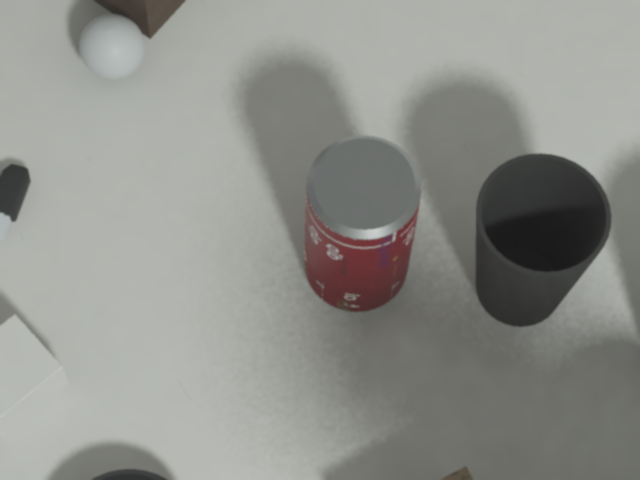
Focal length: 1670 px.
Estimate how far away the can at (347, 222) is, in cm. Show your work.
True span ≈ 6.4 cm
Edge pixels: (305, 221), (415, 225)
Apparent span = √((415 - 305)² + (225 - 221)²) = 110 px
Distance from the camera = focal length × true span / apparent span = 1670 × 6.4 / 110 = 97.2 cm
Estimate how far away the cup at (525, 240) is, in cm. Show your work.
True span ≈ 7.4 cm
Edge pixels: (476, 240), (606, 240)
Apparent span = 606 - 476 = 130 px
Distance from the camera = focal length × true span / apparent span = 1670 × 7.4 / 130 = 95.1 cm
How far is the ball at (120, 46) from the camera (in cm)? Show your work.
True span ≈ 4.2 cm
Edge pixels: (79, 46), (144, 46)
Apparent span = 144 - 79 = 65 px
Distance from the camera = focal length × true span / apparent span = 1670 × 4.2 / 65 = 107.9 cm
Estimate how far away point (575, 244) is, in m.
1.019
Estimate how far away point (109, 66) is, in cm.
108.6
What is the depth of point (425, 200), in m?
1.085
